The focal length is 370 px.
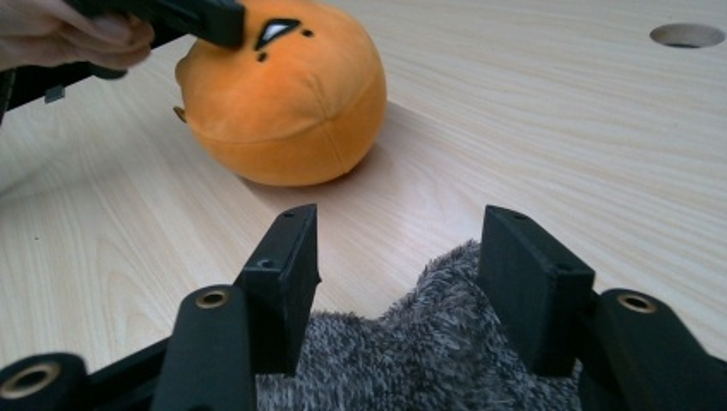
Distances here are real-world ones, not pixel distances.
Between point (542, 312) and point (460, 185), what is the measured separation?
16.6 cm

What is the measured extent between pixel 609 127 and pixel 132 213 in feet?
1.111

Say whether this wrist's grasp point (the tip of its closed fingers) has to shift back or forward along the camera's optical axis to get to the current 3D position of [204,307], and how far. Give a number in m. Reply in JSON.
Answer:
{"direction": "back", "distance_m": 0.048}

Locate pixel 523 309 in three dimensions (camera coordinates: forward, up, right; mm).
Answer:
(79, -22, 34)

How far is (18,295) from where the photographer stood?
0.235 meters

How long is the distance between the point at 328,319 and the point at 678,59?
333 millimetres

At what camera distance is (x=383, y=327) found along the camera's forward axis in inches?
5.68

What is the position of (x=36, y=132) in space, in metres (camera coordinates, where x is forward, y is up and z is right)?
(0.405, 0.080, -0.357)

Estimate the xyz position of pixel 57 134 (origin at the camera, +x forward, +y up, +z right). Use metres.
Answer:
(0.392, 0.075, -0.324)

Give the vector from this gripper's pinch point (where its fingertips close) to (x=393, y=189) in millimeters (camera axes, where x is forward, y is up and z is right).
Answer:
(129, 17, 11)

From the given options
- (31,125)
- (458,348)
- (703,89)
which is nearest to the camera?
(458,348)

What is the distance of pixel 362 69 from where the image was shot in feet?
0.671

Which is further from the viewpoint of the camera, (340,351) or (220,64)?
(220,64)

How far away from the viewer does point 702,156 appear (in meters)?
0.213

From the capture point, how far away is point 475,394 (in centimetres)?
12.3

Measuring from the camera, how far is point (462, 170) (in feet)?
0.792

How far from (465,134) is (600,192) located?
95 mm

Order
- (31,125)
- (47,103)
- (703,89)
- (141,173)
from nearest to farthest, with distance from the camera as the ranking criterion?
(703,89) → (141,173) → (31,125) → (47,103)

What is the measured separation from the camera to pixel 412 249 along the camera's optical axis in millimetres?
205

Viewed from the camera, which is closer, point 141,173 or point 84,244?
point 84,244

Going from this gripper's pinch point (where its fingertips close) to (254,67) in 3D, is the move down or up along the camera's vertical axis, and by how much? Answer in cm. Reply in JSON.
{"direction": "up", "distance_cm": 7.7}

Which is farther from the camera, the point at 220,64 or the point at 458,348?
the point at 220,64

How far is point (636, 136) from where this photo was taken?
235mm

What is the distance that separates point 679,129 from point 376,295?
0.714 ft

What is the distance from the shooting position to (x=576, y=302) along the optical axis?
0.070 m

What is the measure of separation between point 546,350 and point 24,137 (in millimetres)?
529

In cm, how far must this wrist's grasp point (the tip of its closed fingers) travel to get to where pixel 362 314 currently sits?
8.5
